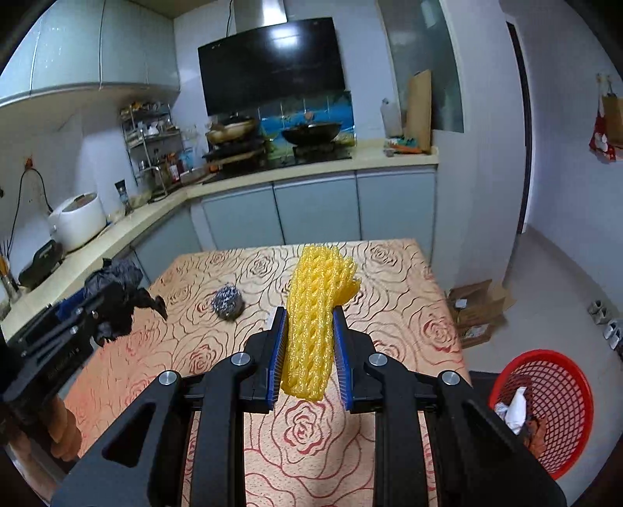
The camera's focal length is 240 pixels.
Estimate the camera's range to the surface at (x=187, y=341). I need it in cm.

34.8 centimetres, roughly.

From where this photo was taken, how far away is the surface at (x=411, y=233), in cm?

Close to 108.9 centimetres.

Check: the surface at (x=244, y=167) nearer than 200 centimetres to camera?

Yes

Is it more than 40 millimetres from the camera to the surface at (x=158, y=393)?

Yes

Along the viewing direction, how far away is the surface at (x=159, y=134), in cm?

Roughly 106.5 centimetres.

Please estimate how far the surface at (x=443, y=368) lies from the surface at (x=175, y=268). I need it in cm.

About 63.9 centimetres, straight-line.

